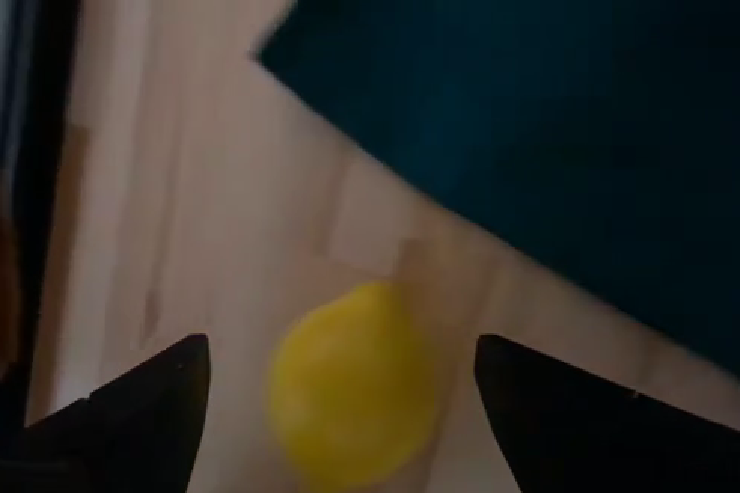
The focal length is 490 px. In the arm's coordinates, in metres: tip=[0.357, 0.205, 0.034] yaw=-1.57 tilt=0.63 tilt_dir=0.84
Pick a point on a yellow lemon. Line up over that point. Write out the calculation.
Yellow lemon: pixel (353, 383)
Spot straight below the gripper: (360, 358)
Offset right in the image ≈ -0.002 m
Offset up in the image ≈ -0.007 m
Image right, in the arm's axes = (cos(yaw), sin(yaw)) = (cos(-1.57), sin(-1.57)) = (0.001, -1.000)
Image up, in the arm's axes = (-sin(yaw), cos(yaw)) = (1.000, 0.001)
Move = offset right · image right + offset up · image up = -0.002 · (0.001, -1.000) + (-0.007) · (1.000, 0.001) = (-0.007, 0.002) m
Goal = tip + move = (0.357, 0.205) + (-0.007, 0.002) = (0.350, 0.207) m
Distance to move = √((-0.007)² + 0.002²) = 0.007 m
Lined up to begin with (within 0.02 m)? 0.007 < 0.02, so yes
